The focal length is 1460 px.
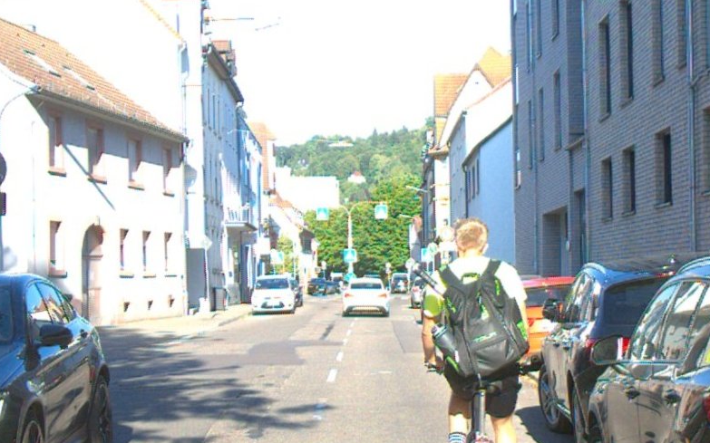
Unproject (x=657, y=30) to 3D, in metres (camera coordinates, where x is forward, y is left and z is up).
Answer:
(26.77, -5.49, 3.31)

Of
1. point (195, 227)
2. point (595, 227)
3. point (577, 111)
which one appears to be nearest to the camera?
point (595, 227)

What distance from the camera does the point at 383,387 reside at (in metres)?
20.2

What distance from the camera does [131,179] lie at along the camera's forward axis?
170 feet

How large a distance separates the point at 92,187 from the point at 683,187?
2711cm

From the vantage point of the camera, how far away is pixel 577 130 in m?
37.5

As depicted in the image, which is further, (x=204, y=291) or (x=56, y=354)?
(x=204, y=291)

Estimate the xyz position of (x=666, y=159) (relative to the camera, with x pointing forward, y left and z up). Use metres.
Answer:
(26.63, -5.64, 1.06)

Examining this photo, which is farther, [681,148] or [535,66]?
[535,66]

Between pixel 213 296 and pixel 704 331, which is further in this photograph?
pixel 213 296

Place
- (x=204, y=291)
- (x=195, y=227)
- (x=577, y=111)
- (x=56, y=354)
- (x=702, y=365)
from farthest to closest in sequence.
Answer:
(x=204, y=291) > (x=195, y=227) > (x=577, y=111) > (x=56, y=354) > (x=702, y=365)

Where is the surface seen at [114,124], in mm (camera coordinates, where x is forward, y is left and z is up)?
(50018, 8184, 3152)

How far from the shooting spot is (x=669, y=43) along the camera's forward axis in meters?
25.3

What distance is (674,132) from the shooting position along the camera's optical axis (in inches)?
984

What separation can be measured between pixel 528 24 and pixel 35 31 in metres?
20.4

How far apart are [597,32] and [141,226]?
24093 millimetres

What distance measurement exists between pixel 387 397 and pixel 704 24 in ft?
27.6

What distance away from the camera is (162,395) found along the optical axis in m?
19.3

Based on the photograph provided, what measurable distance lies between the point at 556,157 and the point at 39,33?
83.2 ft

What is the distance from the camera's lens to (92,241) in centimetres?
4841

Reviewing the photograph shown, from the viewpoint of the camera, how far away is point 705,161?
22.9 m

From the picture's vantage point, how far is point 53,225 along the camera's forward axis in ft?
146

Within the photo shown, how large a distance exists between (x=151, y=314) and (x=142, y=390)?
3289cm
